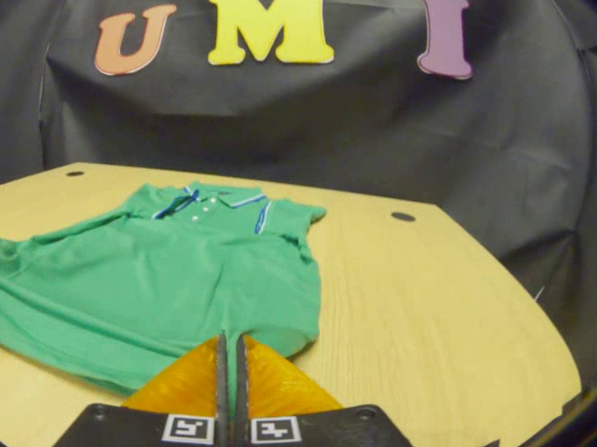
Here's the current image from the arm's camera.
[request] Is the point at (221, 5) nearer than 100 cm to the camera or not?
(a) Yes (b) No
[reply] (a) Yes
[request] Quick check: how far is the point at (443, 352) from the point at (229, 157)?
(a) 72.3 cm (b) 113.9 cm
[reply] (a) 72.3 cm
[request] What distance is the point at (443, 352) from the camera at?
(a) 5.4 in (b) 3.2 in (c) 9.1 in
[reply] (c) 9.1 in
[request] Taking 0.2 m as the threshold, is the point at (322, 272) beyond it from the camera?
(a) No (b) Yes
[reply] (b) Yes
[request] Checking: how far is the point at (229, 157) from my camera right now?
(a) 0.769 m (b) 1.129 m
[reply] (a) 0.769 m
